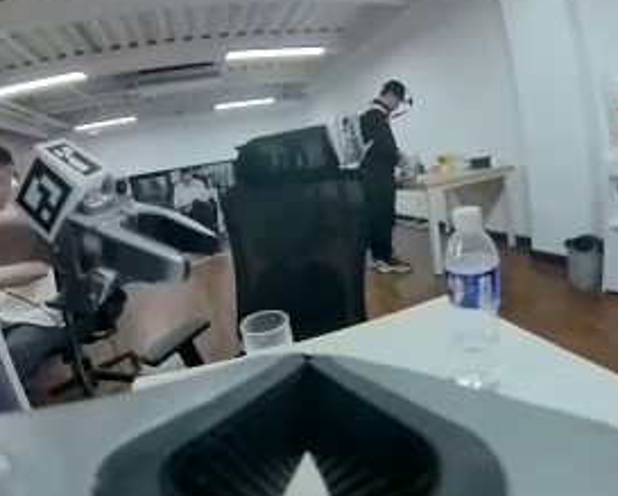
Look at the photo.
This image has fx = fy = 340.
The camera depth at the surface at (415, 354) is 51cm.
Comparing how far the surface at (55, 62) and the surface at (121, 148) are from the camera, the nearer is the surface at (55, 62).
From the viewpoint of this photo, the surface at (270, 238) is 108cm away.
